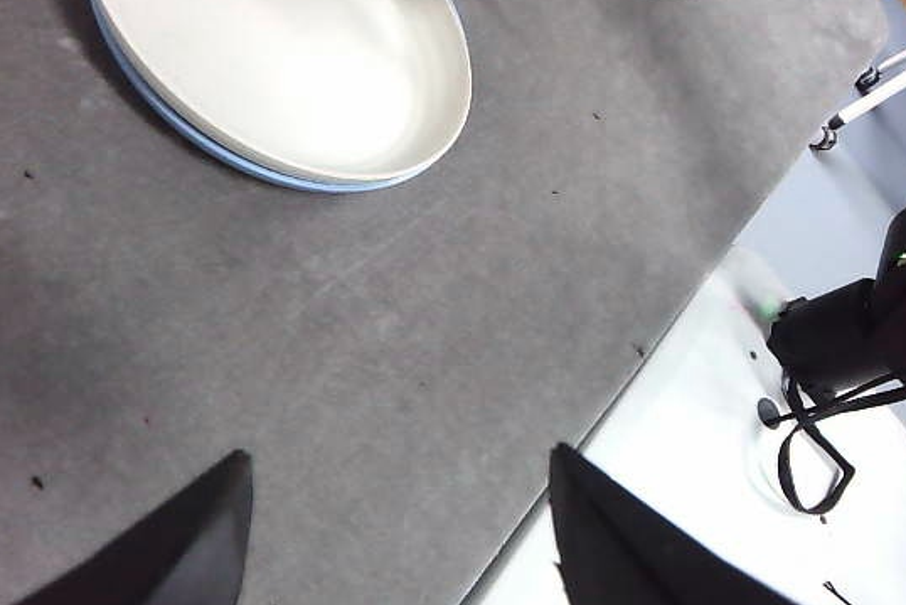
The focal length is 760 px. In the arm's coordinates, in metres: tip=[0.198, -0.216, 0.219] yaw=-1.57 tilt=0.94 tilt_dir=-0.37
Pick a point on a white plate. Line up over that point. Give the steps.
White plate: at (275, 22)
Where the gripper would land: (171, 600)
Offset right in the image ≈ 0.011 m
Offset up in the image ≈ 0.276 m
Image right, in the arm's axes = (cos(yaw), sin(yaw)) = (cos(-1.57), sin(-1.57)) = (0.001, -1.000)
Image up, in the arm's axes = (-sin(yaw), cos(yaw)) = (1.000, 0.001)
Move = offset right × image right + offset up × image up = 0.011 × (0.001, -1.000) + 0.276 × (1.000, 0.001) = (0.276, -0.011) m
Goal = tip + move = (0.198, -0.216) + (0.276, -0.011) = (0.474, -0.227) m
Length of the move = √(0.276² + (-0.011)²) = 0.276 m
Lined up before the move (within 0.02 m)? 0.276 ≥ 0.02, so no
